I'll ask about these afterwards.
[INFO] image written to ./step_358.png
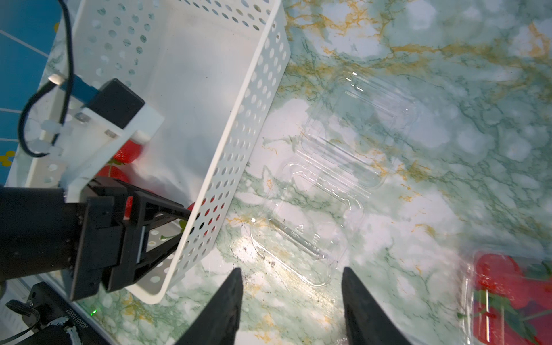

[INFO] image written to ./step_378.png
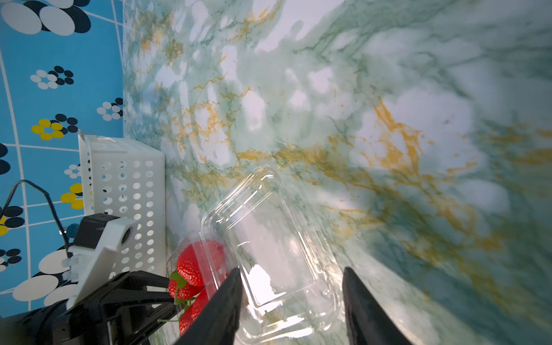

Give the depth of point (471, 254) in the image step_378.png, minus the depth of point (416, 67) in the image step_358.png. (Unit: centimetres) -13.7 cm
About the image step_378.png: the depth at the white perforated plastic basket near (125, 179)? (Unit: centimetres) 26.0 cm
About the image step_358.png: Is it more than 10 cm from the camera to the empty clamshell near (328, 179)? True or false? True
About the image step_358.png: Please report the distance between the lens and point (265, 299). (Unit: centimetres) 25.1 cm
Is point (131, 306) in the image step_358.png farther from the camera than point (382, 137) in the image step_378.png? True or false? True
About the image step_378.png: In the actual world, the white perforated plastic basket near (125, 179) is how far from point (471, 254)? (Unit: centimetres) 34.6 cm
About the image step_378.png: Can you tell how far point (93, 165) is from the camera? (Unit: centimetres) 23.6 cm
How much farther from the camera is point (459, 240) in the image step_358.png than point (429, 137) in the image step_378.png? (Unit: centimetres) 11.9 cm
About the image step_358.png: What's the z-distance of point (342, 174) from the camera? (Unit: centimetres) 23.0 cm
